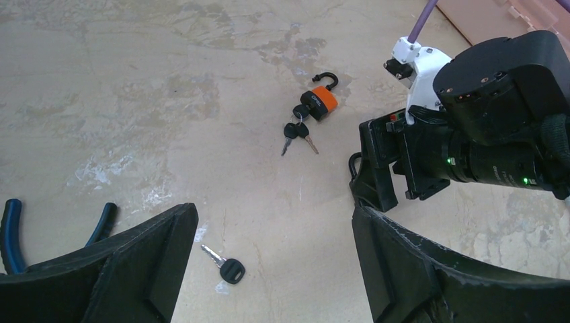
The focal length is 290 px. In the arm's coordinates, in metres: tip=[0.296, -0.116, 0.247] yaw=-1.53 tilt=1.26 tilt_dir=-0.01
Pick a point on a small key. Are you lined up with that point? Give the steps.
Small key: at (232, 269)
Where the gripper would land if it went straight down: (250, 258)
Gap right in the image ~ -0.022 m
Gap up in the image ~ -0.013 m
Image right, in the arm's axes = (cos(yaw), sin(yaw)) = (cos(-1.53), sin(-1.53)) = (0.041, -0.999)
Image up, in the arm's axes = (-sin(yaw), cos(yaw)) = (0.999, 0.041)
Move = gap right * image right + gap up * image up = -0.022 * (0.041, -0.999) + (-0.013) * (0.999, 0.041) = (-0.014, 0.021) m
Target = tip + move = (0.296, -0.116) + (-0.014, 0.021) = (0.282, -0.095) m
Distance to move = sqrt((-0.014)**2 + 0.021**2) = 0.025 m
Lined up (within 0.02 m)? 0.025 >= 0.02, so no
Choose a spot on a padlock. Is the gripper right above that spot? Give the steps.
Padlock: at (317, 99)
Where the gripper would land if it went straight down: (250, 258)
Gap right in the image ~ 0.085 m
Gap up in the image ~ 0.228 m
Image right, in the arm's axes = (cos(yaw), sin(yaw)) = (cos(-1.53), sin(-1.53)) = (0.041, -0.999)
Image up, in the arm's axes = (-sin(yaw), cos(yaw)) = (0.999, 0.041)
Move = gap right * image right + gap up * image up = 0.085 * (0.041, -0.999) + 0.228 * (0.999, 0.041) = (0.231, -0.076) m
Target = tip + move = (0.296, -0.116) + (0.231, -0.076) = (0.527, -0.192) m
Distance to move = sqrt(0.231**2 + (-0.076)**2) = 0.243 m
Lined up (within 0.02 m)? 0.243 >= 0.02, so no
